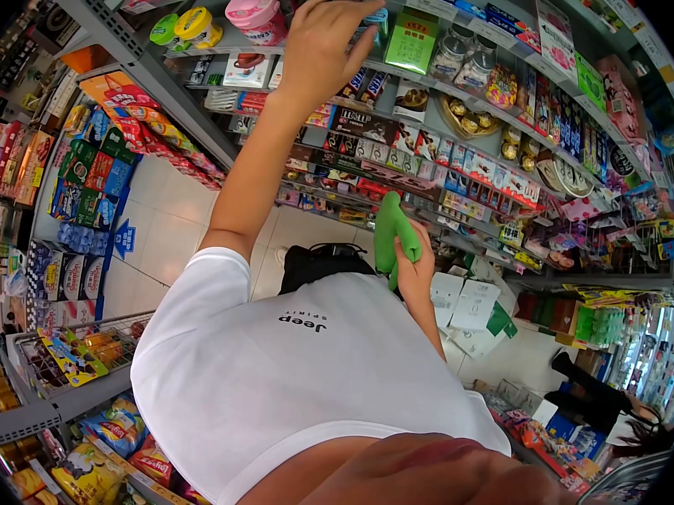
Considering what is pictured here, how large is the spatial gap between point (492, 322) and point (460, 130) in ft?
4.555

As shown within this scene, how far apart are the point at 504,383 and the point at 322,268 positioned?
1807mm

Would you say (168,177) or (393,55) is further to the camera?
(168,177)

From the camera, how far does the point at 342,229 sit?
1.529 metres

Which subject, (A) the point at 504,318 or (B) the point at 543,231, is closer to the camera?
(B) the point at 543,231

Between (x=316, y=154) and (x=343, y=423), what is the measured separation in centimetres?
75.5

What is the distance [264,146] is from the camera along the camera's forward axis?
0.931 ft

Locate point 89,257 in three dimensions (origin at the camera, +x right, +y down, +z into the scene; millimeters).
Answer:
(-1837, 28, 1253)

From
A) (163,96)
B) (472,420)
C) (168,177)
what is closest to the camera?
(472,420)

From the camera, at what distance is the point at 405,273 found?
1.308ft

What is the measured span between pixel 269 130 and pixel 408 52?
0.725 ft

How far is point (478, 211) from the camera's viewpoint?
29.78 inches

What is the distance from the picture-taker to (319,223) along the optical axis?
5.107 ft

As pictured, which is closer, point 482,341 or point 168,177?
point 482,341

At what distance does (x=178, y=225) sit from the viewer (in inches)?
62.23

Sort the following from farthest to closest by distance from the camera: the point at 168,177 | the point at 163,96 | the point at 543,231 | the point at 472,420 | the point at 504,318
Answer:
the point at 168,177
the point at 504,318
the point at 543,231
the point at 163,96
the point at 472,420

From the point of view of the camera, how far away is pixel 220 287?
0.274 metres

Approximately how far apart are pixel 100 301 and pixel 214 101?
6.618 feet

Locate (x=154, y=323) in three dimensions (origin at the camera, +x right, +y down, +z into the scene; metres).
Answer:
(-0.168, 0.066, 0.190)

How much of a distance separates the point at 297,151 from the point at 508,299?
59.68 inches

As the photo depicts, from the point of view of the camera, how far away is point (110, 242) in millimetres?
1474

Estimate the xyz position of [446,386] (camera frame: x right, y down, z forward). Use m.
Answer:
(0.124, 0.150, 0.244)

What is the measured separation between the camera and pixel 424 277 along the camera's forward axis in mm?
398
